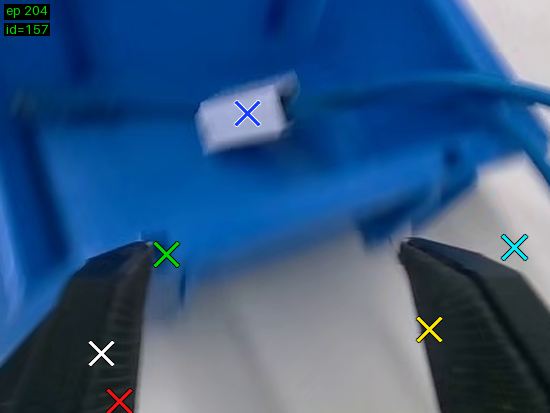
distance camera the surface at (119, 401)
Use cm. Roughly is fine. 7
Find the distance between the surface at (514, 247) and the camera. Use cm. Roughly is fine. 22
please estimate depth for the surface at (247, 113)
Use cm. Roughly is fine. 21
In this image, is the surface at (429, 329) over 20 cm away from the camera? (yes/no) No
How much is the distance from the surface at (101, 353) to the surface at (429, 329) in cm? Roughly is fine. 5
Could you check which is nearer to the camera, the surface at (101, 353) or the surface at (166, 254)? surface at (101, 353)
